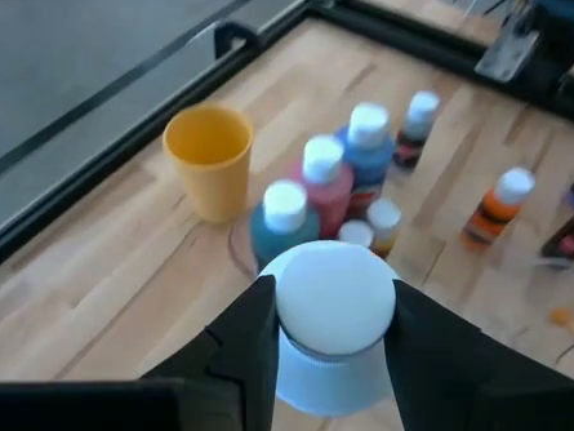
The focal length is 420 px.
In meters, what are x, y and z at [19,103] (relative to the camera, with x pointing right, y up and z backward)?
(-1.192, 0.498, -1.870)

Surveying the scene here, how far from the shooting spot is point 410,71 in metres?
0.618

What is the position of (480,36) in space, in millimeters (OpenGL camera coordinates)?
(307, 283, -660)

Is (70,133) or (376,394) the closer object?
(376,394)

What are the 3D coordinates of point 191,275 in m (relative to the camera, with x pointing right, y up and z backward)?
(-0.096, -0.060, -0.419)

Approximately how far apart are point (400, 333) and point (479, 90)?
603mm

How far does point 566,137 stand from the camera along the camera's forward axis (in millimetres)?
547

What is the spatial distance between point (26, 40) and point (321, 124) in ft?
7.338

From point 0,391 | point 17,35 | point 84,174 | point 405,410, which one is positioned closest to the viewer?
point 0,391

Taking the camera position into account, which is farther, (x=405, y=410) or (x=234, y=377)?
(x=405, y=410)

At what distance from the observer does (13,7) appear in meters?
2.299

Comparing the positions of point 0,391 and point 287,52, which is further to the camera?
point 287,52

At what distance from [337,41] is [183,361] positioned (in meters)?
0.668

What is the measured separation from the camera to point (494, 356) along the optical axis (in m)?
0.065

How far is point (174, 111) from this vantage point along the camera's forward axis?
533mm

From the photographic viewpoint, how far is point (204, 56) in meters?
2.067

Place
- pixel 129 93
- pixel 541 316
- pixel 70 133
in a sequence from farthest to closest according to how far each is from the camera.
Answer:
pixel 129 93, pixel 70 133, pixel 541 316

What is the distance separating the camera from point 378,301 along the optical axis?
9.0 centimetres

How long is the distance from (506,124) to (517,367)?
580 mm

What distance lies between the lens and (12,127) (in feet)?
5.858

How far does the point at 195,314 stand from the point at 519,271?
1.092ft

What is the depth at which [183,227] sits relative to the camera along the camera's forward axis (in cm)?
45.2

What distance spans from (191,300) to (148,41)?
6.805ft
